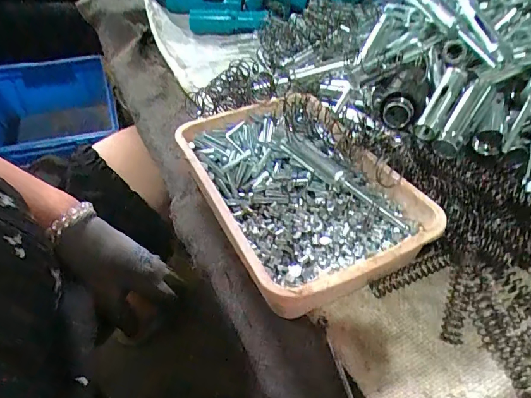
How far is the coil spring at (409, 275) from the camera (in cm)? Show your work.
Opposite edges: (371, 292), (447, 255)
True span ~ 6.1 cm
Apparent span = sqrt((447 - 371)**2 + (292 - 255)**2) = 85 px
Focal length ~ 420 px
Depth = focal length * true span / apparent span = 420 * 6.1 / 85 = 30.1 cm
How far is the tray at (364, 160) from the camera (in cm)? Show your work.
Opposite edges: (252, 104), (356, 291)
True span ~ 17.2 cm
Apparent span = sqrt((356 - 252)**2 + (291 - 104)**2) = 214 px
Depth = focal length * true span / apparent span = 420 * 17.2 / 214 = 33.8 cm
